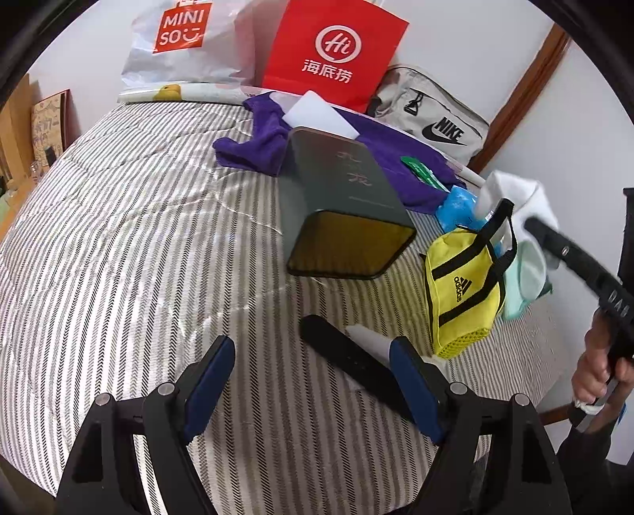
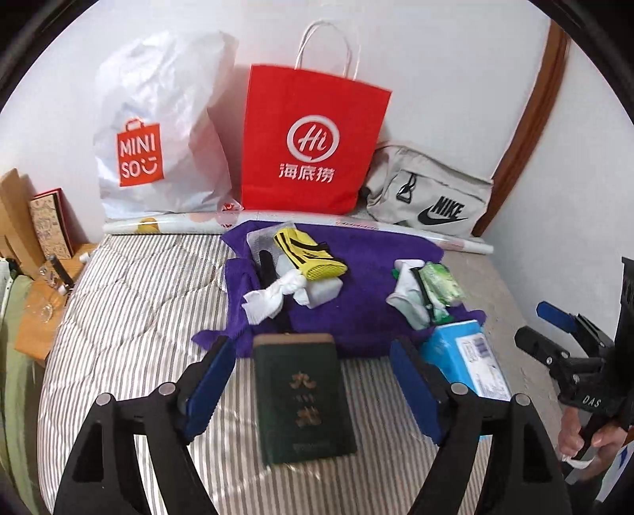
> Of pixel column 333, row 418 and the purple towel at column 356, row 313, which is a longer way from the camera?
The purple towel at column 356, row 313.
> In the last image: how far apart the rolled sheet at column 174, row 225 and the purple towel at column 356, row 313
Roughly 31.5 cm.
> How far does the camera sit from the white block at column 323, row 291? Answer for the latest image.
Roughly 30.4 cm.
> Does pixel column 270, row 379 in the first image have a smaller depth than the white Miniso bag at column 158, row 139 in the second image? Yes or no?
Yes.
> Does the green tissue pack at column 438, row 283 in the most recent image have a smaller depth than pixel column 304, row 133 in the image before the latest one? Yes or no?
No.
